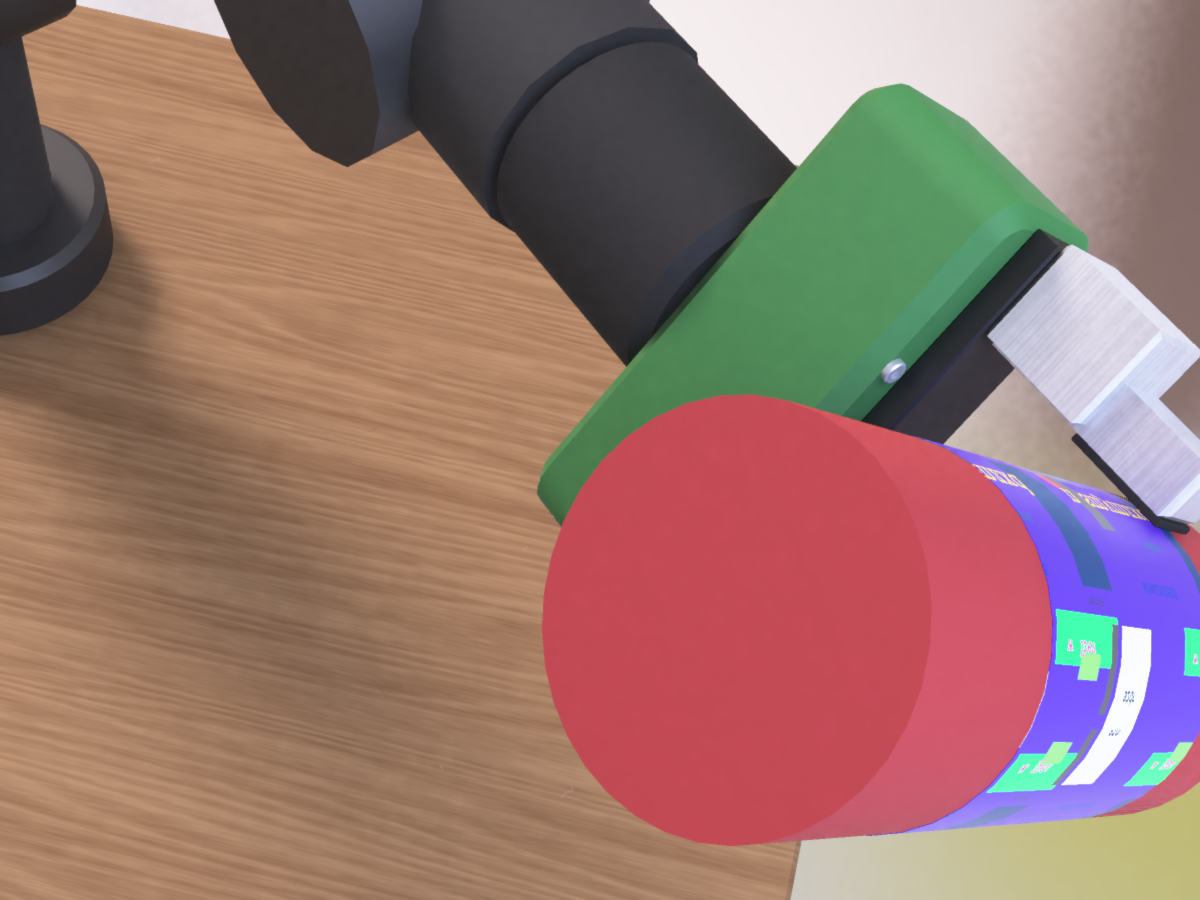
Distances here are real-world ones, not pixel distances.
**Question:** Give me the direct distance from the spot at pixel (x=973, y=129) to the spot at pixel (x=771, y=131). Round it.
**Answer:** 162 cm

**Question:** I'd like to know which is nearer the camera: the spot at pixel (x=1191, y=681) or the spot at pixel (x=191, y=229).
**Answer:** the spot at pixel (x=1191, y=681)

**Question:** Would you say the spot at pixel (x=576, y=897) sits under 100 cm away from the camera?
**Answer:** yes

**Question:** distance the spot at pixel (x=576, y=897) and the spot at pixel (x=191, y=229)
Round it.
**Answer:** 34 cm

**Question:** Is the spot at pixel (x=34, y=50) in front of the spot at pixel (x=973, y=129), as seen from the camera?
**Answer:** no

